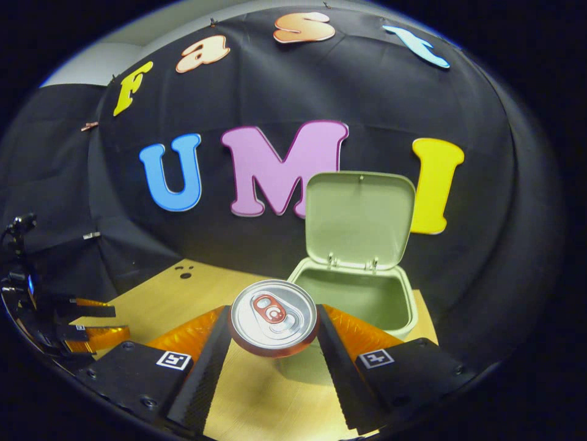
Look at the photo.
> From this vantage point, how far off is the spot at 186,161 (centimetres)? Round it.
55 centimetres
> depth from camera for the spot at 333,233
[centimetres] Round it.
36 centimetres
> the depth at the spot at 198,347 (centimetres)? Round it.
7 centimetres
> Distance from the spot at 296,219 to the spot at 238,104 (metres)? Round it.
0.43 metres
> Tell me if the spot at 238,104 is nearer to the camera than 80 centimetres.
Yes
